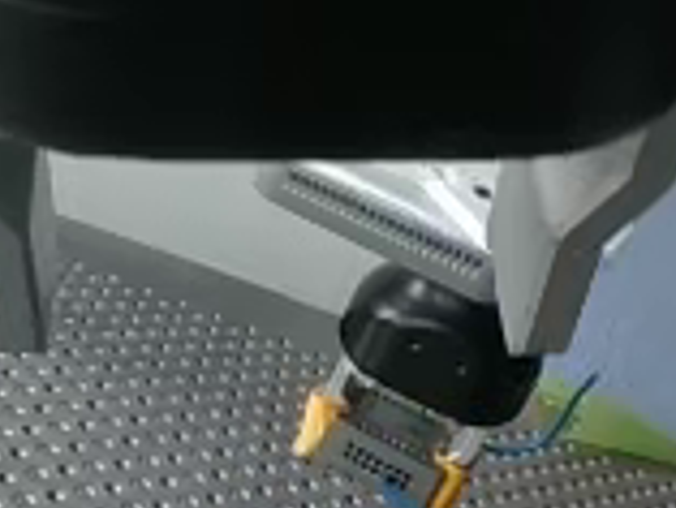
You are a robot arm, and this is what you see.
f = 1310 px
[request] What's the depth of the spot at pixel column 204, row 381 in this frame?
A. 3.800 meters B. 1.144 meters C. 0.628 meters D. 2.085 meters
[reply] C
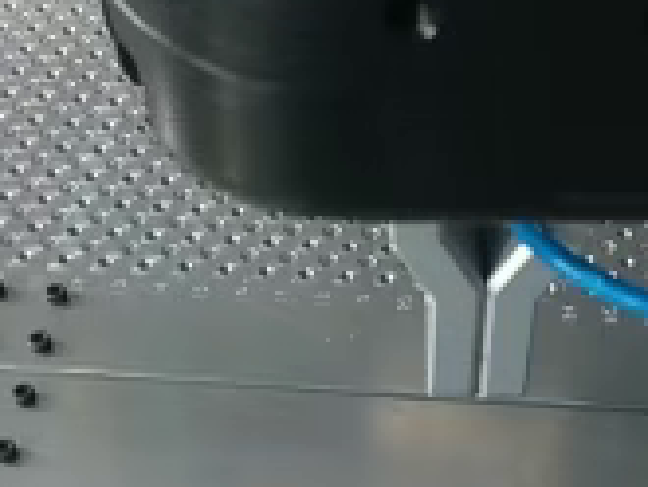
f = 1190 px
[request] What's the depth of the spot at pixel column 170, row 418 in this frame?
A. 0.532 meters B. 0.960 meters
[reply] A
